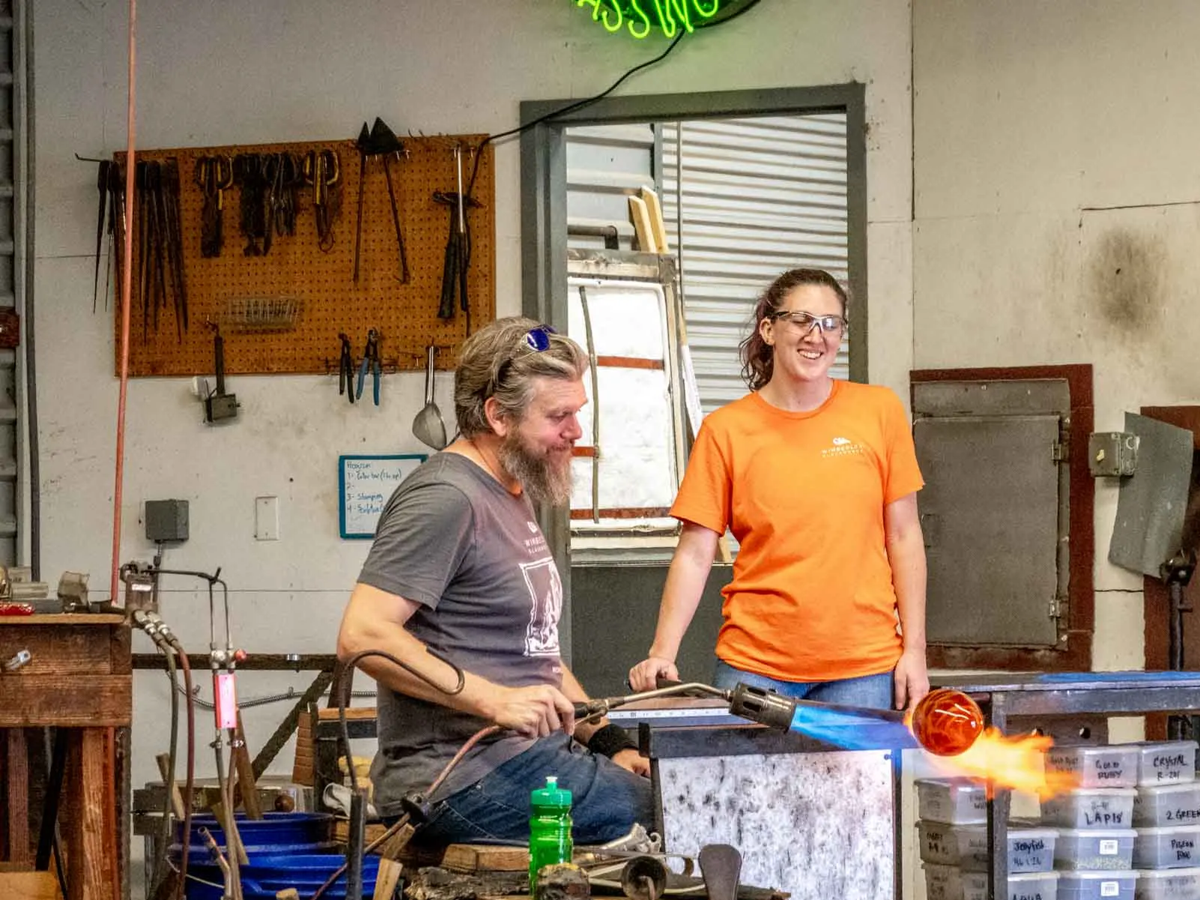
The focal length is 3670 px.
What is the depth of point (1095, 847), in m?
9.039
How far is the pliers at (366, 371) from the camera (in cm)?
1341.4
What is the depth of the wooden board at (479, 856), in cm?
695.3
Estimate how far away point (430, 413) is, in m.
13.164
